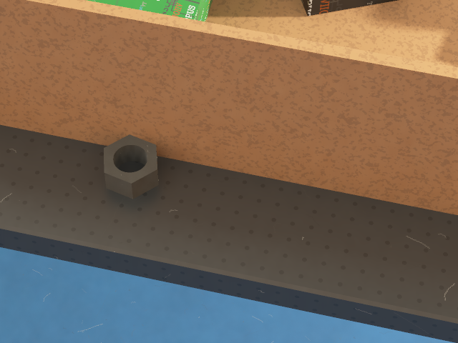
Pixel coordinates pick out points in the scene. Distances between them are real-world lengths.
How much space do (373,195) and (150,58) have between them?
16.3 cm

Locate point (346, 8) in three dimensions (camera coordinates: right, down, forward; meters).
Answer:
(0.082, -0.114, 0.703)

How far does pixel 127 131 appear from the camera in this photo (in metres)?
0.618

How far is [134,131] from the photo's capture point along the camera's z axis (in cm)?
61.6

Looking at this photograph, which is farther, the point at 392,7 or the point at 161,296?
the point at 161,296

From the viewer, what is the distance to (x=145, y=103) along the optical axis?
0.591 metres

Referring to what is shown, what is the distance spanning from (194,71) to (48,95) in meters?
0.103

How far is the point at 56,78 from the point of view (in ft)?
1.940

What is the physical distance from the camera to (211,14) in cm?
70.0

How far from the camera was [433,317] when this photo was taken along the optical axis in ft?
1.874

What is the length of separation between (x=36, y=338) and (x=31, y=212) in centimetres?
81.0

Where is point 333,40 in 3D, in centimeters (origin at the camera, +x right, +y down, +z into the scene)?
(7.1, -9.0, 68.8)

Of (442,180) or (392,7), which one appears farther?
(392,7)

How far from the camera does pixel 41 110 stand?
2.036ft

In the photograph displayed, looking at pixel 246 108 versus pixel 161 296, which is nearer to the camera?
pixel 246 108

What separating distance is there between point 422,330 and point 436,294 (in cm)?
2.4

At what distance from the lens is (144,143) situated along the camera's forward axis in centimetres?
61.6
